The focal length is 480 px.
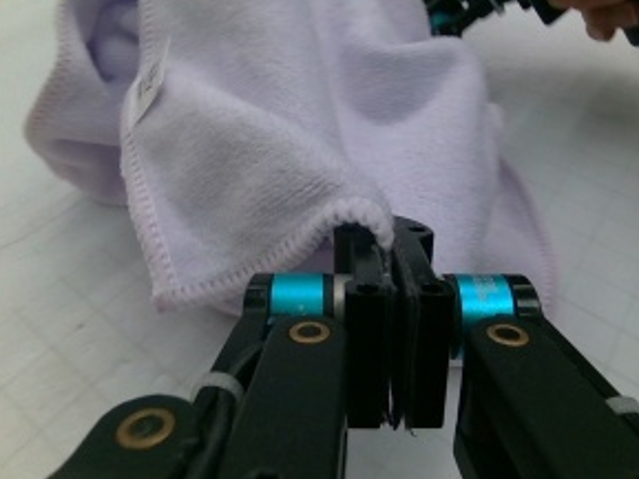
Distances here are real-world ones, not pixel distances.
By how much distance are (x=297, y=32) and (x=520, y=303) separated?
108 mm

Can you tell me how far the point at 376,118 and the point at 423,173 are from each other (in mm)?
29

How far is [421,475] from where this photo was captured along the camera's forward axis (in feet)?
0.495

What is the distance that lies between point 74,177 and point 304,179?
0.142 meters

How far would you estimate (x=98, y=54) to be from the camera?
0.595 ft

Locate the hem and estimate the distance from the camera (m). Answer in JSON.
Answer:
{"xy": [365, 215], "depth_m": 0.104}

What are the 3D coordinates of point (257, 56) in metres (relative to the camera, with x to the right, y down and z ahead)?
(-0.018, -0.052, 0.136)

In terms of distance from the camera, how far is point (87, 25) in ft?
0.574

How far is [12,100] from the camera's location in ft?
0.917

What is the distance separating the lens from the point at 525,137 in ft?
0.852

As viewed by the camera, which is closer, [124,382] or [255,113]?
[255,113]

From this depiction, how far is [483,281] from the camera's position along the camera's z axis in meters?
0.086

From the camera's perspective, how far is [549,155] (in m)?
0.250

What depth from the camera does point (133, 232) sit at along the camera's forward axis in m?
0.215

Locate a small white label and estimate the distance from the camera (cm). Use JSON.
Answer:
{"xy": [149, 82], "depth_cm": 14.2}

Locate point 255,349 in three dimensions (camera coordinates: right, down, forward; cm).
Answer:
(-1.0, 1.8, 7.7)

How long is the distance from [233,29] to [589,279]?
0.170 m

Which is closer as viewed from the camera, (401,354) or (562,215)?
(401,354)

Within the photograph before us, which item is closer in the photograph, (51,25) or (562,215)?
(562,215)
